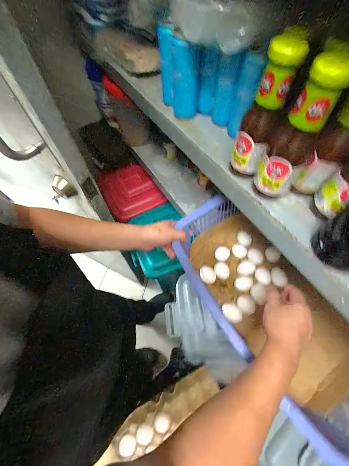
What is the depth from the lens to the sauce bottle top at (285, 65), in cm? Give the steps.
Opposite edges: (293, 30), (267, 110)
Real span parallel to the image plane ≈ 10.6 cm
Span in the image = √((293 - 267)² + (110 - 30)²) = 84 px
Focal length ≈ 190 px
Distance = focal length × real span / span in the image = 190 × 10.6 / 84 = 24.0 cm
